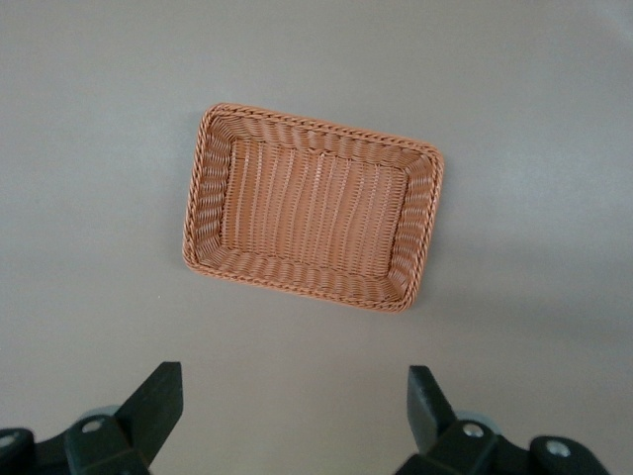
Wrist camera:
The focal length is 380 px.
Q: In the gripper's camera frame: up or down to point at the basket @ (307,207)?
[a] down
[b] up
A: [b] up
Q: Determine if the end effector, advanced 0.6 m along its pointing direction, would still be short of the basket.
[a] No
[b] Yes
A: [a] No
